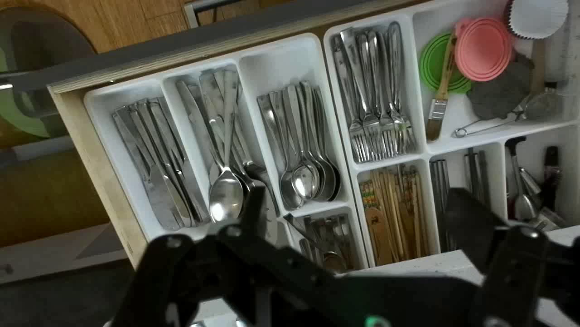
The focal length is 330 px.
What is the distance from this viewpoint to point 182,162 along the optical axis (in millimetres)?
559

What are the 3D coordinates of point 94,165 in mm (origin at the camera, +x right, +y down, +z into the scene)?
(-293, 1, 493)

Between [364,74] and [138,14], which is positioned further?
[138,14]

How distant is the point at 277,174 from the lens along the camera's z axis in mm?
553

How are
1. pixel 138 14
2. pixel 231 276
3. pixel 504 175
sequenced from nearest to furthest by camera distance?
1. pixel 231 276
2. pixel 504 175
3. pixel 138 14

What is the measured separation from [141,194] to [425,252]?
1.690 feet

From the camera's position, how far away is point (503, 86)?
1.708 ft

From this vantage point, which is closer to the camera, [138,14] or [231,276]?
[231,276]

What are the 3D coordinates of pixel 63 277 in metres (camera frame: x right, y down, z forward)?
(-0.688, 0.337, 1.000)

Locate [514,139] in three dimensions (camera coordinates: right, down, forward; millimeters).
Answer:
(366, -41, 547)

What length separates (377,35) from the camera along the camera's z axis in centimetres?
48.5

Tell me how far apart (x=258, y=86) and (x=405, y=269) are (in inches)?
13.97

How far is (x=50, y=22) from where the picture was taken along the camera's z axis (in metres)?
1.25

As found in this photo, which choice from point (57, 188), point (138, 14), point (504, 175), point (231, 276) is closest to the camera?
point (231, 276)

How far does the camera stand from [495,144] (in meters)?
0.54

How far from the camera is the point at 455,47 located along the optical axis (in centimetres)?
49.6

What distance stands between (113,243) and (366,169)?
1.01m

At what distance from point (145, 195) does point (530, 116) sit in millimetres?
654

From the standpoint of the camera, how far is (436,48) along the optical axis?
0.50m

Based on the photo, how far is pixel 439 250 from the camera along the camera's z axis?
58.3 centimetres

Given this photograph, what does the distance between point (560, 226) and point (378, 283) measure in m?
0.62

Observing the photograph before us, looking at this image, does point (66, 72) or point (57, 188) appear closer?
point (66, 72)

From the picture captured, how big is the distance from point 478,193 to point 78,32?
143.1 cm
